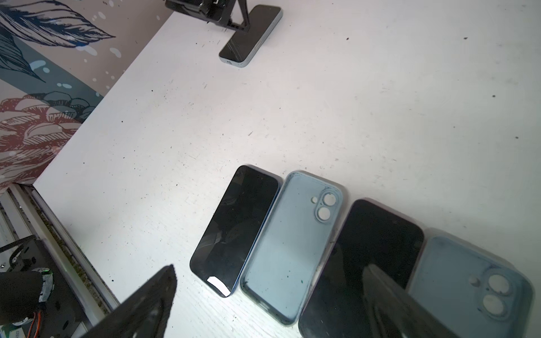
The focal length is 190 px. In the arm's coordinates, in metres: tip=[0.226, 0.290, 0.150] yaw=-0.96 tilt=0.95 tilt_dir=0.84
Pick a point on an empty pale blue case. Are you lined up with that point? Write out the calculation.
Empty pale blue case: pixel (289, 248)
Spot straight below the gripper: (305, 267)
Error right in the image ≈ -0.016 m
Error up in the image ≈ 0.019 m
Image right, in the arm's axes = (cos(yaw), sin(yaw)) = (cos(-0.96), sin(-0.96)) = (0.574, -0.819)
Image up, in the arm's axes = (-sin(yaw), cos(yaw)) = (0.819, 0.574)
Move = error right * image right + error up * image up = -0.016 * (0.574, -0.819) + 0.019 * (0.819, 0.574) = (0.006, 0.024) m
New position = tip + move = (0.226, 0.290) + (0.006, 0.024) = (0.232, 0.314) m
Length of the move = sqrt(0.006^2 + 0.024^2) = 0.025 m
Lined up (within 0.02 m)? 0.025 >= 0.02, so no
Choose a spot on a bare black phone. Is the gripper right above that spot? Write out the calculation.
Bare black phone: pixel (234, 231)
Spot straight below the gripper: (305, 267)
Error right in the image ≈ -0.087 m
Error up in the image ≈ 0.039 m
Image right, in the arm's axes = (cos(yaw), sin(yaw)) = (cos(-0.96), sin(-0.96)) = (0.574, -0.819)
Image up, in the arm's axes = (-sin(yaw), cos(yaw)) = (0.819, 0.574)
Move = error right * image right + error up * image up = -0.087 * (0.574, -0.819) + 0.039 * (0.819, 0.574) = (-0.018, 0.094) m
New position = tip + move = (0.226, 0.290) + (-0.018, 0.094) = (0.208, 0.384) m
Length of the move = sqrt((-0.018)^2 + 0.094^2) = 0.096 m
Lined up (within 0.02 m)? 0.096 >= 0.02, so no
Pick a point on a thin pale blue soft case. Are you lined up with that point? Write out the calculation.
Thin pale blue soft case: pixel (263, 41)
Spot straight below the gripper: (305, 267)
Error right in the image ≈ -0.049 m
Error up in the image ≈ 0.378 m
Image right, in the arm's axes = (cos(yaw), sin(yaw)) = (cos(-0.96), sin(-0.96)) = (0.574, -0.819)
Image up, in the arm's axes = (-sin(yaw), cos(yaw)) = (0.819, 0.574)
Move = error right * image right + error up * image up = -0.049 * (0.574, -0.819) + 0.378 * (0.819, 0.574) = (0.281, 0.257) m
New position = tip + move = (0.226, 0.290) + (0.281, 0.257) = (0.507, 0.547) m
Length of the move = sqrt(0.281^2 + 0.257^2) = 0.381 m
Lined up (within 0.02 m)? 0.381 >= 0.02, so no
